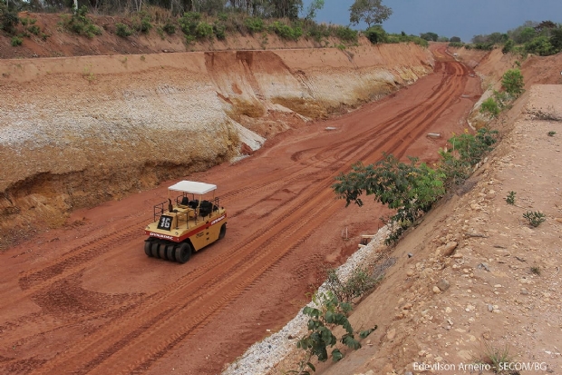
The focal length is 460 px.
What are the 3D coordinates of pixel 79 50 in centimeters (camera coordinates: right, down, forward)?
(-1021, -693, 2312)

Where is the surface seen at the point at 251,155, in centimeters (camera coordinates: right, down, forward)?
(-163, -175, 2525)

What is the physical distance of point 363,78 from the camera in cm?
4219

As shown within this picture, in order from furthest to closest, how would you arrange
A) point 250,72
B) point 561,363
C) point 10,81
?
point 250,72 > point 10,81 > point 561,363

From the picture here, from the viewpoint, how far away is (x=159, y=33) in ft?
92.8

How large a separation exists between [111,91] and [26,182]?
6170 millimetres

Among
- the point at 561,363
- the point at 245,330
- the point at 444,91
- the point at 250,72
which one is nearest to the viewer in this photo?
the point at 561,363

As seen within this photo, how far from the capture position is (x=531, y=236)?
833cm

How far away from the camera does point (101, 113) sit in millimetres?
19078

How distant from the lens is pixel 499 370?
5.23m

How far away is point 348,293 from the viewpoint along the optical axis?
926 cm

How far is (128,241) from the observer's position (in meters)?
15.1

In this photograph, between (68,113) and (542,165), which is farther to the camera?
(68,113)

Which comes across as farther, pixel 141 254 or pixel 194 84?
pixel 194 84

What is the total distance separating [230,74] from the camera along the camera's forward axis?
2903 centimetres

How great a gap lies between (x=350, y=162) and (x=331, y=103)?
40.3 ft

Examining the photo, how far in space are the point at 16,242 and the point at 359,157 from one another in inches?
670

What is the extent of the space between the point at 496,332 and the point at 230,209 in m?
13.2

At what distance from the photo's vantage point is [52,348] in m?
9.90

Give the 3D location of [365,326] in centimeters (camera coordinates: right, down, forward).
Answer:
(136, 223, 736)

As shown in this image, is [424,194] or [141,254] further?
[141,254]

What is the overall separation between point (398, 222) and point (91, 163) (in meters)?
11.7

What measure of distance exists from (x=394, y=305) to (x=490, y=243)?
2.20 meters
